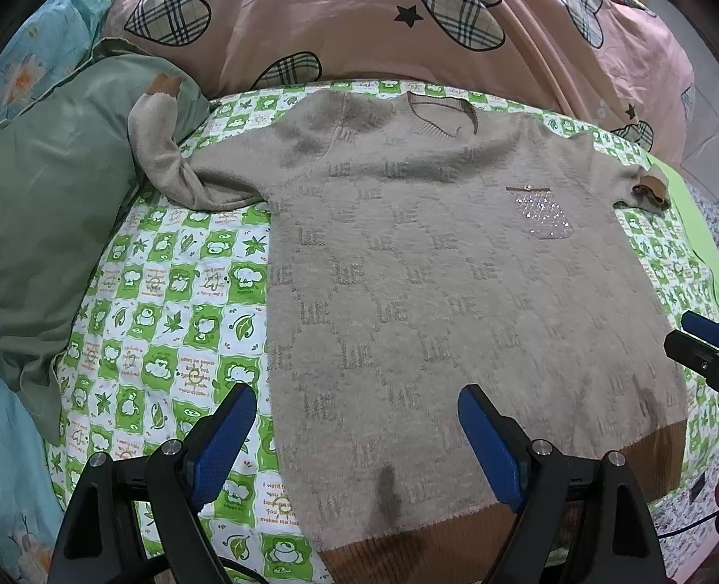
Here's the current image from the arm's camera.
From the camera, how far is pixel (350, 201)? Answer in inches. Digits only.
11.3
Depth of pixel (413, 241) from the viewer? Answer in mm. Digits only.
269
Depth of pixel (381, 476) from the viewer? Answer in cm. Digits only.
17.2
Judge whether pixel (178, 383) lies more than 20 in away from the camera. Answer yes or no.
No.
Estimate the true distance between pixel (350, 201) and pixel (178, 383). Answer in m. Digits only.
0.236
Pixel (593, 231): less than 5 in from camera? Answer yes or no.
No.
